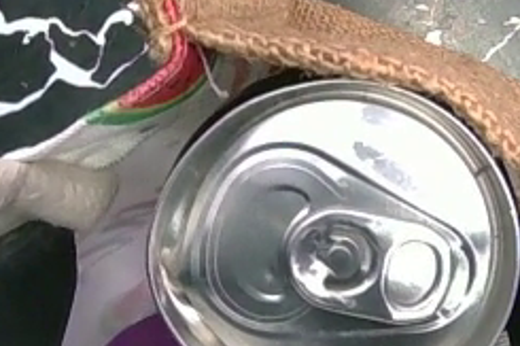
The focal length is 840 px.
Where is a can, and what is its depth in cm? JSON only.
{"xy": [336, 236], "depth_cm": 12.0}
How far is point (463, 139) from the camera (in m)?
0.123
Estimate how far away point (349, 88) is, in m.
0.122
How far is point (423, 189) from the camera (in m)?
0.121
